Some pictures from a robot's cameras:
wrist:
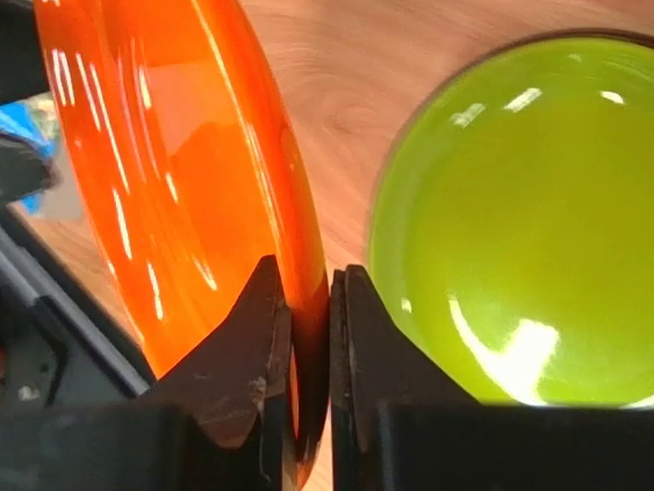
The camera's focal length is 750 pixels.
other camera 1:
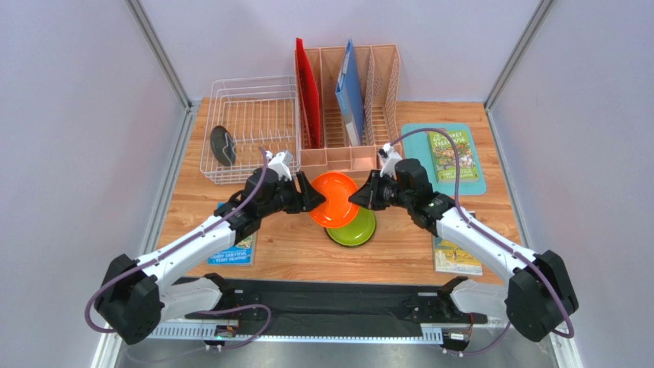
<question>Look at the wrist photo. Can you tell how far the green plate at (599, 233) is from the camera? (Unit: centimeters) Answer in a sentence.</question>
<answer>The estimated depth of the green plate at (599, 233) from the camera is 24.8 centimetres.</answer>
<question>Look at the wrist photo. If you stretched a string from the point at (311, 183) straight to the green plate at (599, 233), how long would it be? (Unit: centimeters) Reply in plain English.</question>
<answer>Straight-line distance, the point at (311, 183) to the green plate at (599, 233): 13.8 centimetres.</answer>
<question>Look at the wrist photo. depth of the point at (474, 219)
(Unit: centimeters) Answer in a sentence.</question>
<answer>The distance from the camera to the point at (474, 219) is 27.5 centimetres.</answer>
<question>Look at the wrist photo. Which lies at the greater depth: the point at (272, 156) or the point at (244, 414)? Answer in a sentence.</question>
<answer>Of the point at (272, 156) and the point at (244, 414), the one with the larger depth is the point at (272, 156).</answer>
